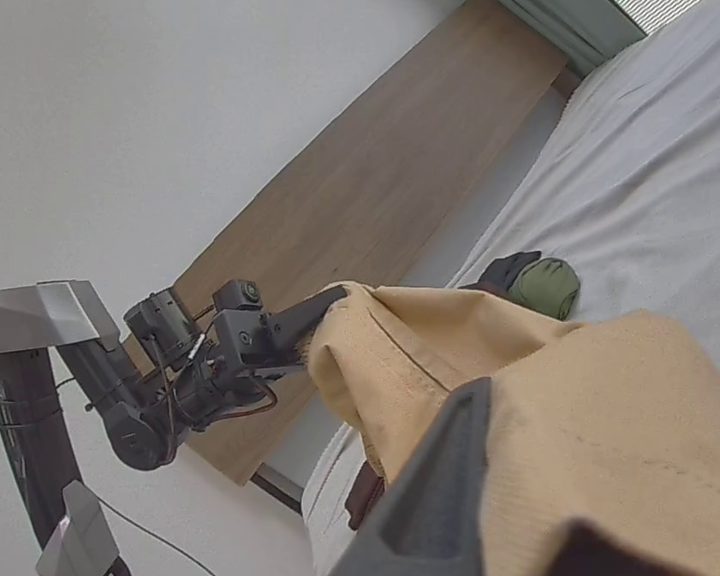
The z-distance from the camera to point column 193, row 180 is 109.7 cm.
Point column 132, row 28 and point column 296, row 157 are 61.2 cm apart.
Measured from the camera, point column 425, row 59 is 114.1 cm away.
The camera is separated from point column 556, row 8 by 103.4 cm.
